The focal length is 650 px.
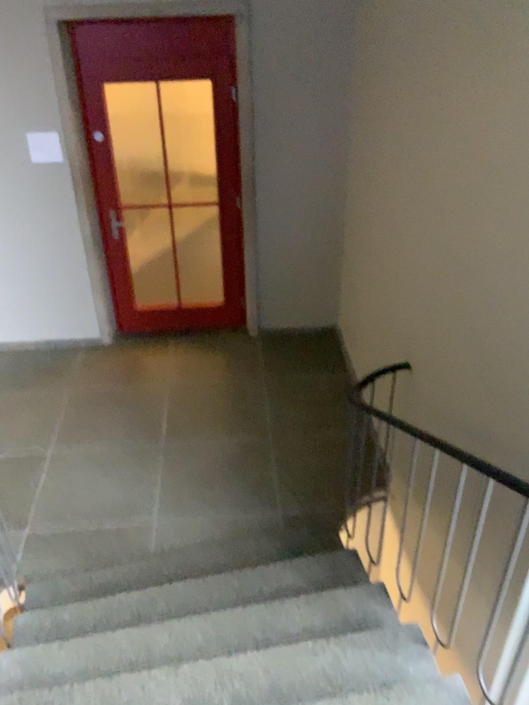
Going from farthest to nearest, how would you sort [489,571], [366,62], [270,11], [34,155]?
[34,155] → [270,11] → [366,62] → [489,571]

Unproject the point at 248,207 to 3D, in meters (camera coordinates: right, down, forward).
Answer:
(-0.12, -1.10, 4.89)

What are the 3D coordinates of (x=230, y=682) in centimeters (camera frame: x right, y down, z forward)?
(-12, 116, 228)

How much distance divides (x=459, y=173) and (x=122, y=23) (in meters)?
2.74

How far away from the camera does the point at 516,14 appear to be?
201 centimetres

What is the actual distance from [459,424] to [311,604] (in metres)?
1.00

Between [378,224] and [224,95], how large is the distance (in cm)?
157

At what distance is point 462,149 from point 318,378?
8.55 ft

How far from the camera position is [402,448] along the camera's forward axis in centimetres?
340

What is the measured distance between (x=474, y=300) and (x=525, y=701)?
1360 mm

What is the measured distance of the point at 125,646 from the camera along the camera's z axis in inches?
102

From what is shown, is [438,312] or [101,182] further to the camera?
[101,182]

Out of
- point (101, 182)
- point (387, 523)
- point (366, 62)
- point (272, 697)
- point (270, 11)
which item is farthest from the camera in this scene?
point (101, 182)

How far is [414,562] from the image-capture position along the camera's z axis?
330 cm

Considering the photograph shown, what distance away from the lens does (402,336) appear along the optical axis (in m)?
3.52

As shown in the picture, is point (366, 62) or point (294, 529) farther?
point (366, 62)

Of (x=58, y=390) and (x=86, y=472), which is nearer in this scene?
(x=86, y=472)

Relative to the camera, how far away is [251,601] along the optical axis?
9.35ft

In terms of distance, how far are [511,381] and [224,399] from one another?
9.03ft

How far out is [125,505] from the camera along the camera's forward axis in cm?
384

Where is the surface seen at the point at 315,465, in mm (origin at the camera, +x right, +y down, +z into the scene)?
(321, 719, 4102)

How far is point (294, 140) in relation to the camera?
4624mm

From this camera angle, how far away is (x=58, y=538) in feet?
11.9
